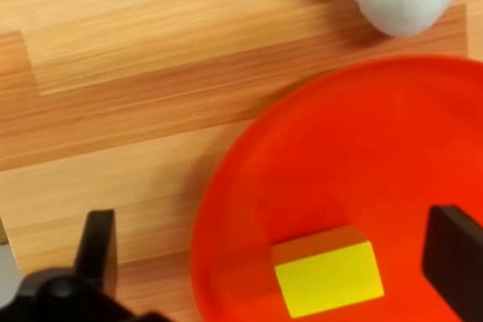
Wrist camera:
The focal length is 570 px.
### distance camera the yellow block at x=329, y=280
24.5 cm

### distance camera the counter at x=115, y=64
25.1 cm

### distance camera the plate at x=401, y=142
26.3 cm

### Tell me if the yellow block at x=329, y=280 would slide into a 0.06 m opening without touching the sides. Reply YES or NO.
YES

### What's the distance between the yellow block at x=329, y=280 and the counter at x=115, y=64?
13.2 cm

